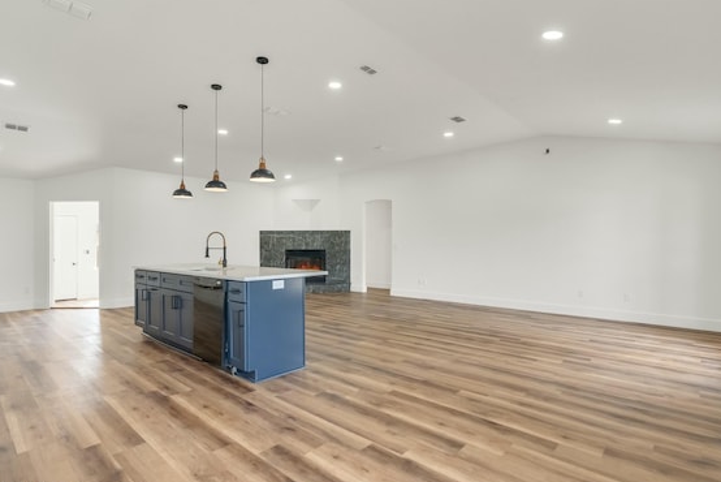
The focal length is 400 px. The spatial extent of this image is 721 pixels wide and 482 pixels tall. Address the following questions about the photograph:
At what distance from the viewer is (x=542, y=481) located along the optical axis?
208 cm

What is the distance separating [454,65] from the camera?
12.5 ft

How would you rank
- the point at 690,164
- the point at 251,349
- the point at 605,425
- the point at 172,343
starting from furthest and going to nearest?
the point at 690,164 > the point at 172,343 > the point at 251,349 > the point at 605,425

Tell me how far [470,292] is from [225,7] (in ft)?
20.8

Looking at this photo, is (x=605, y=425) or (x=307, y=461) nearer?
(x=307, y=461)

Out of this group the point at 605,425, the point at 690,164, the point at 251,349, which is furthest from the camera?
the point at 690,164

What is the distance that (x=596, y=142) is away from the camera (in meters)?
6.30

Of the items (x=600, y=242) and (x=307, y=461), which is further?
(x=600, y=242)

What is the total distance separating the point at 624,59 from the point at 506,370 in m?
2.85

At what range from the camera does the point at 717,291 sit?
17.9 ft

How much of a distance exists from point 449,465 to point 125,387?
109 inches

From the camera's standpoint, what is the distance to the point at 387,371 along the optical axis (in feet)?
12.4

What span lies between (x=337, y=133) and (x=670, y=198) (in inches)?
192

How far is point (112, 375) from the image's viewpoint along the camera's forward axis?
371cm

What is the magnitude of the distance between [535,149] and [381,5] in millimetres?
4996

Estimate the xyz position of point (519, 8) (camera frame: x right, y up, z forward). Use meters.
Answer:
(1.07, 1.57, 2.71)

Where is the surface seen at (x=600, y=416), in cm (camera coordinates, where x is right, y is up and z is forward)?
(168, -123, 286)

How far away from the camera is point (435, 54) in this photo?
3.56 meters

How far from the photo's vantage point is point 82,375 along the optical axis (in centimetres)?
371

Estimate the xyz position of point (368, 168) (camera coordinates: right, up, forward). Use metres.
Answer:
(0.19, 1.67, 9.29)

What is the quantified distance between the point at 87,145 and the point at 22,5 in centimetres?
388

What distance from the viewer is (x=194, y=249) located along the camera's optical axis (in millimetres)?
8825

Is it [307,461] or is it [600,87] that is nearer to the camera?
[307,461]
